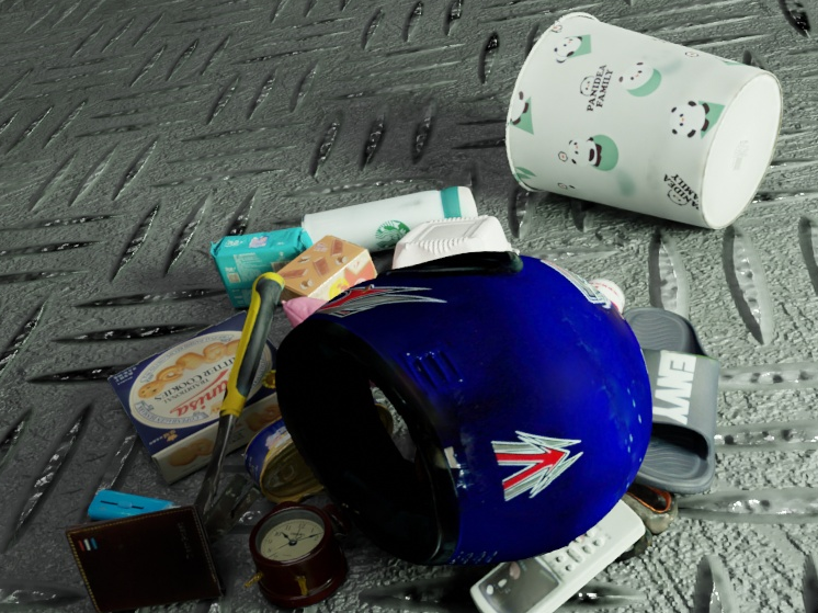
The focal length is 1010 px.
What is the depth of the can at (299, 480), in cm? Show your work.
Edges: (266, 498), (380, 405)
Physical size across the view ≈ 14.5 cm
Size in the image = √((380 - 266)² + (498 - 405)²) = 147 px
Distance = focal length × physical size / size in the image = 1010 × 14.5 / 147 = 99.6 cm
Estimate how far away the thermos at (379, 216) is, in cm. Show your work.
Edges: (310, 239), (476, 206)
Physical size across the view ≈ 22.1 cm
Size in the image = √((476 - 310)² + (239 - 206)²) = 169 px
Distance = focal length × physical size / size in the image = 1010 × 22.1 / 169 = 132.1 cm
